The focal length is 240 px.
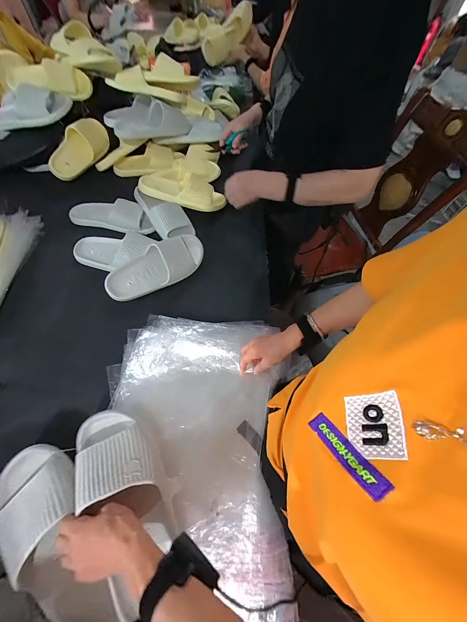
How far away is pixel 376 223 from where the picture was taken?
3.715ft

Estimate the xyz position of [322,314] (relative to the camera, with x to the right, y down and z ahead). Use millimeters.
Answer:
(158, 7, 427)

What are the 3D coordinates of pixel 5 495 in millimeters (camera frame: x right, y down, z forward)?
(-339, 274, 358)

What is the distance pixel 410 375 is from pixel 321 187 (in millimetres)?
508

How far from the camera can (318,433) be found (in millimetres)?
188

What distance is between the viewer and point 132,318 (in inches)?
23.62

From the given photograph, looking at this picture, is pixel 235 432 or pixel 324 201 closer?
pixel 235 432

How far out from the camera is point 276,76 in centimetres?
63.1

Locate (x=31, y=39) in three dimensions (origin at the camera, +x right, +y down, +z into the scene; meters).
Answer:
(-1.159, -1.557, 1.381)

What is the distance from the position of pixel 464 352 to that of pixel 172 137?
0.976 metres

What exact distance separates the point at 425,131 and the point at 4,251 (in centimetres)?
140.4

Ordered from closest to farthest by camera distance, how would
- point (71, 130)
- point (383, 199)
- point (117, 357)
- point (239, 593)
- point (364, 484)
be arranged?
point (364, 484) < point (239, 593) < point (117, 357) < point (71, 130) < point (383, 199)

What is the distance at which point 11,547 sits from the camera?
1.053 feet

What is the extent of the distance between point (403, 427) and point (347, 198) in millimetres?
566

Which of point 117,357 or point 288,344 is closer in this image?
point 288,344

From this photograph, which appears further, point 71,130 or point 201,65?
point 201,65

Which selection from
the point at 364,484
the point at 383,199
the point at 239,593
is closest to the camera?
the point at 364,484

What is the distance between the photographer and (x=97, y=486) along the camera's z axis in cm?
33.6

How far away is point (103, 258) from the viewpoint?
66.0 cm

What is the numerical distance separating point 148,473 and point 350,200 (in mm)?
695

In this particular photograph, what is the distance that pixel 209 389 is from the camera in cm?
50.1

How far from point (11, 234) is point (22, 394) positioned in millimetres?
468

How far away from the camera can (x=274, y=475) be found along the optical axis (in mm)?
363
